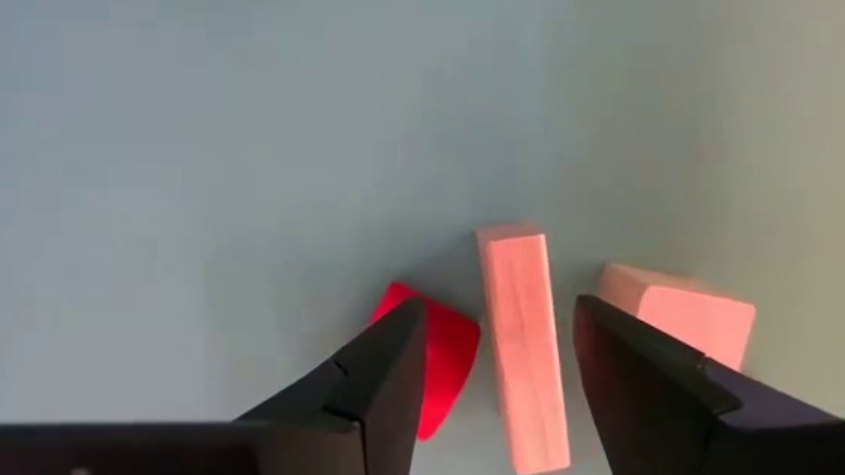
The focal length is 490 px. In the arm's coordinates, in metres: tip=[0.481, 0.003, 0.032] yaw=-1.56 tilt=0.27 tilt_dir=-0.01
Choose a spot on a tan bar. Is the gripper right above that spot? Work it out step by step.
Tan bar: at (525, 349)
Spot straight below the gripper: (511, 320)
Error right in the picture ≈ 0.003 m
Error up in the picture ≈ -0.007 m
Picture right, in the arm's axes = (cos(yaw), sin(yaw)) = (cos(-1.56), sin(-1.56)) = (0.011, -1.000)
Picture up, in the arm's axes = (-sin(yaw), cos(yaw)) = (1.000, 0.011)
Move = error right × picture right + error up × picture up = 0.003 × (0.011, -1.000) + (-0.007) × (1.000, 0.011) = (-0.007, -0.003) m
Target = tip + move = (0.481, 0.003) + (-0.007, -0.003) = (0.474, 0.000) m
Length of the move = √((-0.007)² + (-0.003)²) = 0.008 m
Lined up (within 0.02 m)? 0.008 < 0.02, so yes
